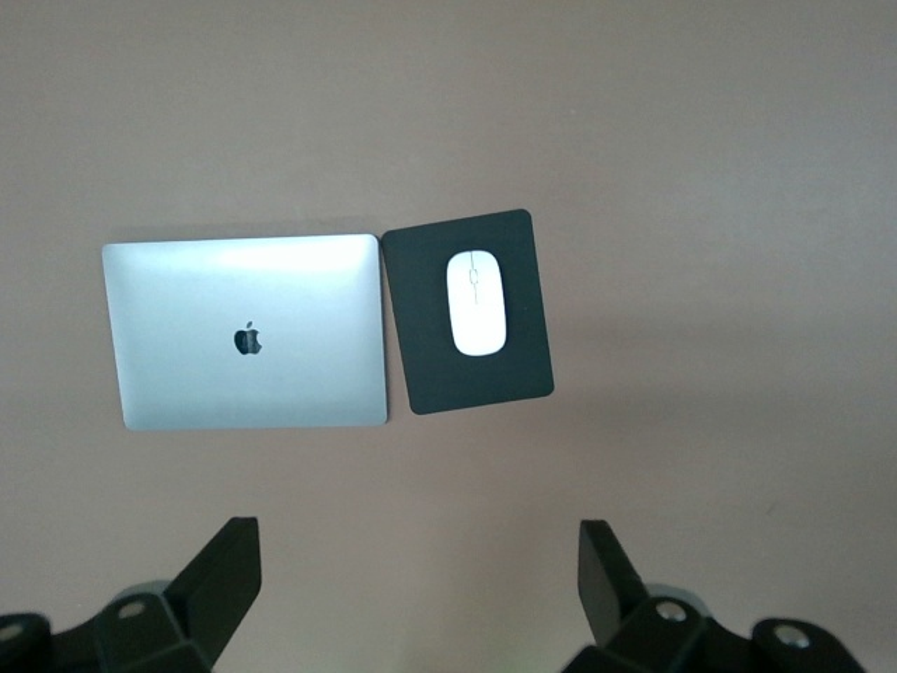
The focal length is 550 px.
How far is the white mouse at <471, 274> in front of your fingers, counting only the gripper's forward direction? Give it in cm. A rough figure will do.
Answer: About 42 cm, forward only.
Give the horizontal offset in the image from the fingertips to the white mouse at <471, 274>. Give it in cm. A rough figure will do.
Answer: 3 cm right or so.
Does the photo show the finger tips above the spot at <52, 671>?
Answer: Yes.
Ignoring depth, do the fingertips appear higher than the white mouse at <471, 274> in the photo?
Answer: No.
